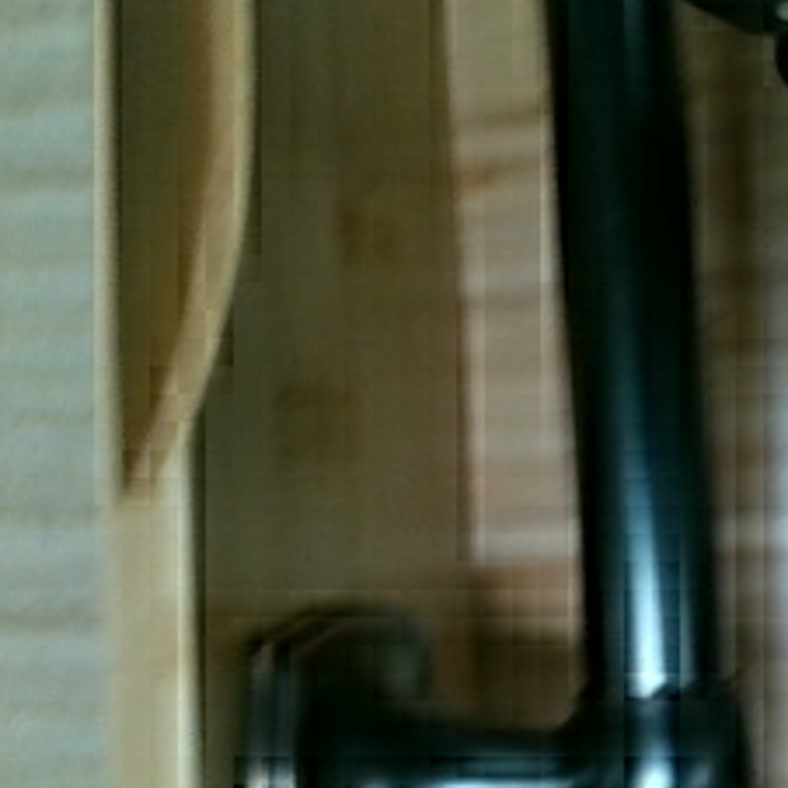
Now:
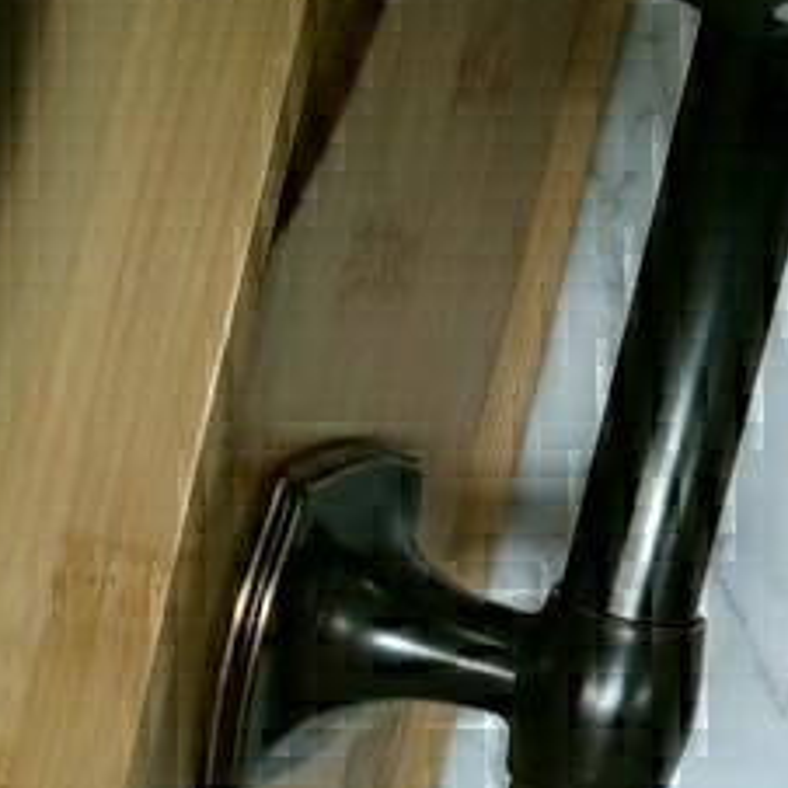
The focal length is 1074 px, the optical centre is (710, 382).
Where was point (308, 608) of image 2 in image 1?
moved
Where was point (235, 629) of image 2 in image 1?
out of view
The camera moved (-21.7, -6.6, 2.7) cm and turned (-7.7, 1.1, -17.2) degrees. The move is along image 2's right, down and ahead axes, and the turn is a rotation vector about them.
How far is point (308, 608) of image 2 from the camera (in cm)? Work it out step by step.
Same point in image 1: it moved, so can't triangulate
Depth ≈ 13.0 cm
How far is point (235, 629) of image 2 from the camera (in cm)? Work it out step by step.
Same point in image 1: out of view, so can't triangulate
Depth ≈ 12.4 cm
